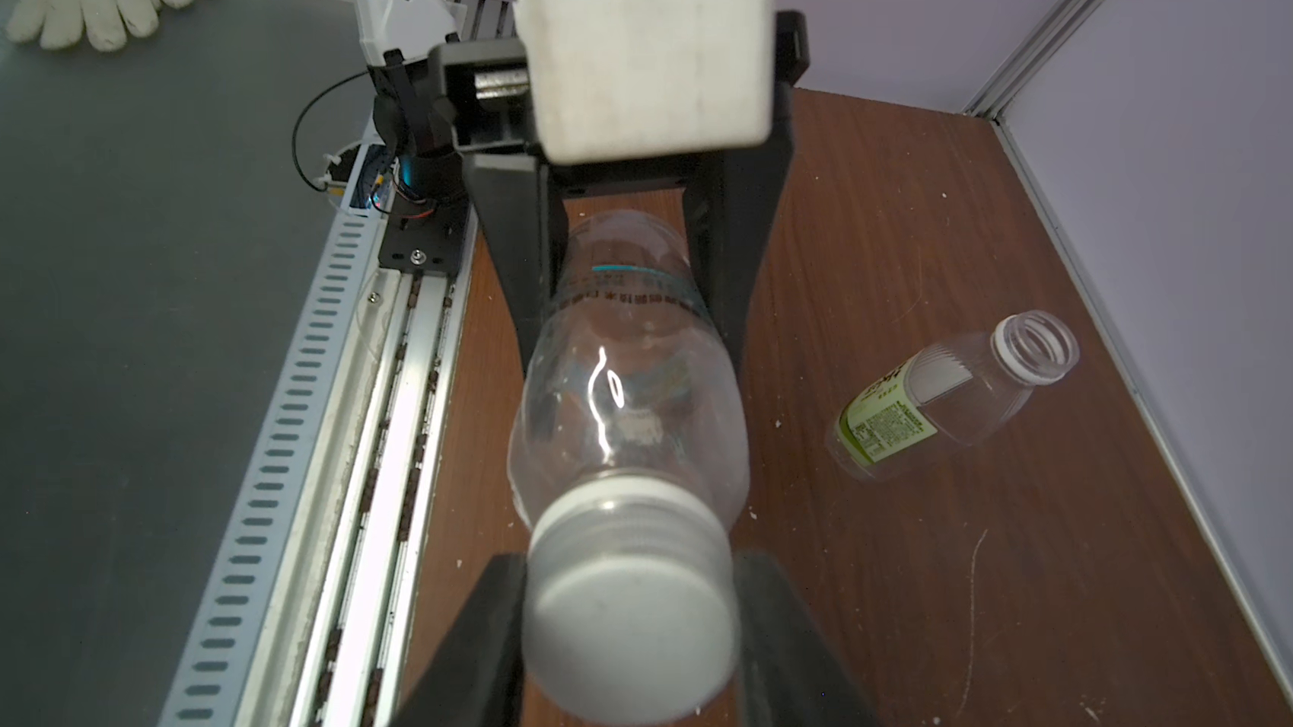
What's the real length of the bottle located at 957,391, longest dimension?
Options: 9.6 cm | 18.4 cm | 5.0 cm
18.4 cm
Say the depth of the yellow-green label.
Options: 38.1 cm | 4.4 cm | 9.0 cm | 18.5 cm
38.1 cm
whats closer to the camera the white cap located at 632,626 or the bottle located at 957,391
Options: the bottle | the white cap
the white cap
